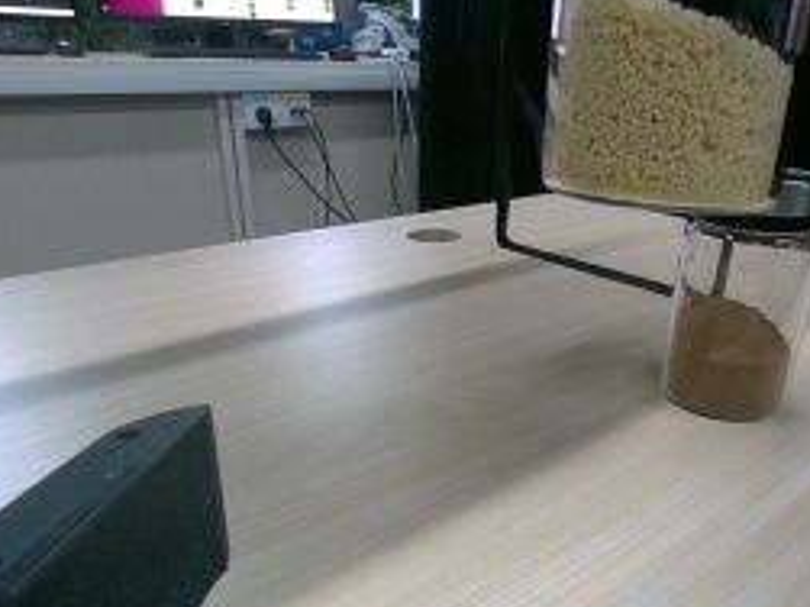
width (the brown spice jar): 5.3 cm
range to the brown spice jar: 30.9 cm
